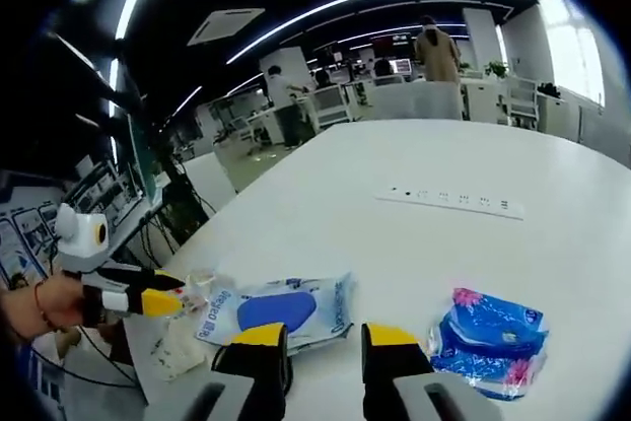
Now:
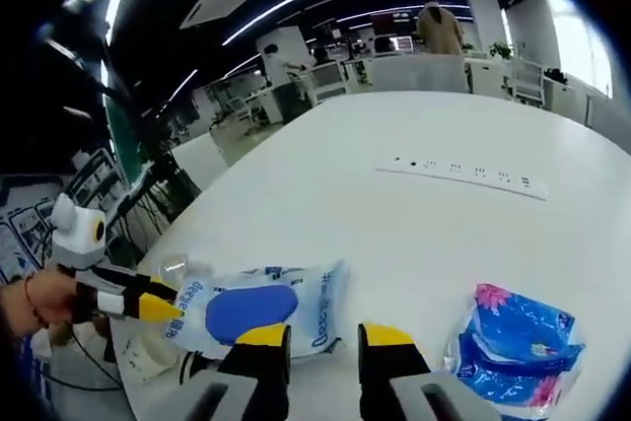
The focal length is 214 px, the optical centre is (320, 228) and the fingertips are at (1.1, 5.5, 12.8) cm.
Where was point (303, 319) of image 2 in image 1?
[322, 318]
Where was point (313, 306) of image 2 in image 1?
[330, 308]
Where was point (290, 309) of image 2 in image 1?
[310, 311]
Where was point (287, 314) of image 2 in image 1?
[307, 315]
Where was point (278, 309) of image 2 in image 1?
[299, 312]
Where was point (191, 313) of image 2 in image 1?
[222, 317]
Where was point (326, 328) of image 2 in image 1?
[341, 319]
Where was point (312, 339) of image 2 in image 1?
[331, 327]
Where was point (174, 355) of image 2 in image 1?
[202, 353]
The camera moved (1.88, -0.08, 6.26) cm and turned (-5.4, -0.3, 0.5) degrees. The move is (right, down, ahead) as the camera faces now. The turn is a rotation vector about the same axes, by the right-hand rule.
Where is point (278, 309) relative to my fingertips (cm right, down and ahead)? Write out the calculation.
Same point in image 1: (299, 312)
Lens distortion: too large to triangulate
Depth by eye ≈ 18.7 cm
Right of the camera ≈ -3.9 cm
Down from the camera ≈ 7.6 cm
Offset = (right, down, depth) - fingertips = (-3.9, 7.6, 18.7) - (1.1, 5.5, 12.8) = (-5.0, 2.1, 5.9) cm
Is that point where the fingertips would close? no
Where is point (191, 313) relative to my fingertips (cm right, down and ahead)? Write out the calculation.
Same point in image 1: (222, 317)
Lens distortion: too large to triangulate
Depth by eye ≈ 20.5 cm
Right of the camera ≈ -15.3 cm
Down from the camera ≈ 10.2 cm
Offset = (right, down, depth) - fingertips = (-15.3, 10.2, 20.5) - (1.1, 5.5, 12.8) = (-16.4, 4.7, 7.7) cm
Is that point where the fingertips would close? no
